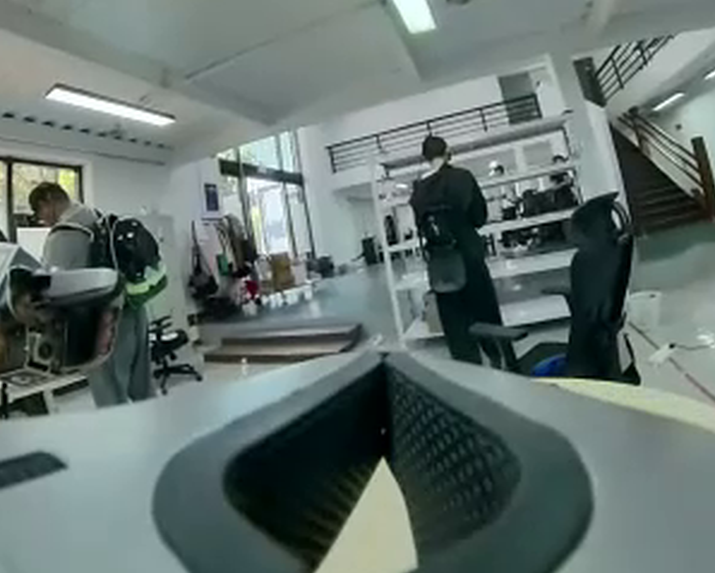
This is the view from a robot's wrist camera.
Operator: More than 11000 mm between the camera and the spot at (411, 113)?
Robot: no
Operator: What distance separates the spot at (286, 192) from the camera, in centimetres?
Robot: 549.6 cm
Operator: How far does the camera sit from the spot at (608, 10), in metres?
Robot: 2.122 m
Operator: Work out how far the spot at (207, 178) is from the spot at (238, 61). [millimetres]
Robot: 2947 mm
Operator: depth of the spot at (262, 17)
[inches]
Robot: 83.2 in
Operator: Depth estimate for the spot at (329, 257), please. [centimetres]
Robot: 573.5 cm
